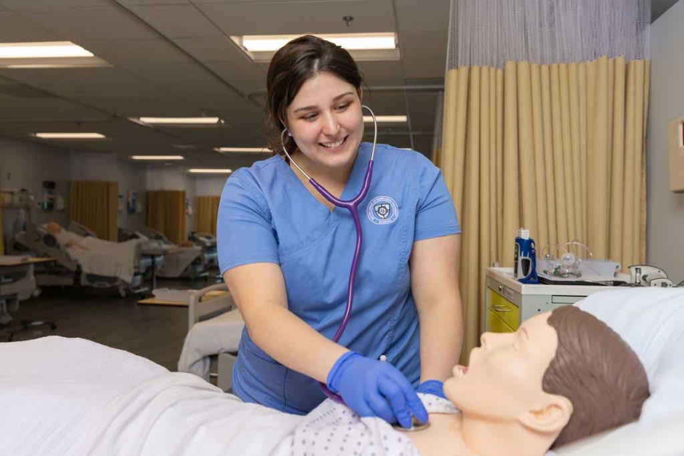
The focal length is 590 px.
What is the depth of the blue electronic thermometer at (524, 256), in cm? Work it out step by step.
Edge pixels: (522, 228), (526, 283)
Real size ≈ 19.3 cm
Apparent size = sqrt((526 - 522)^2 + (283 - 228)^2) = 55 px
Distance = focal length * real size / apparent size = 590 * 19.3 / 55 = 207.0 cm
